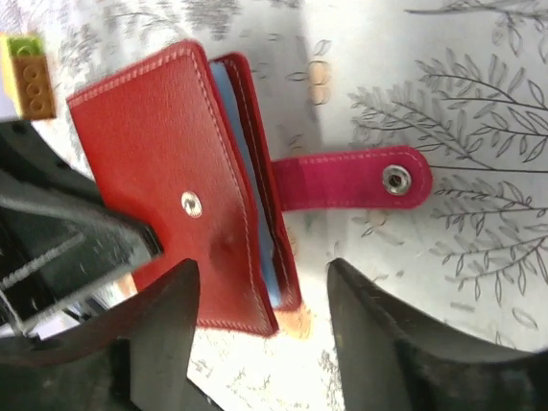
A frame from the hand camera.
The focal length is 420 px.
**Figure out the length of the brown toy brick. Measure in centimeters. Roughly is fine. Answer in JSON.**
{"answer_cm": 6}

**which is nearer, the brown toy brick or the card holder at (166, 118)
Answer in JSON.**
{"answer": "card holder"}

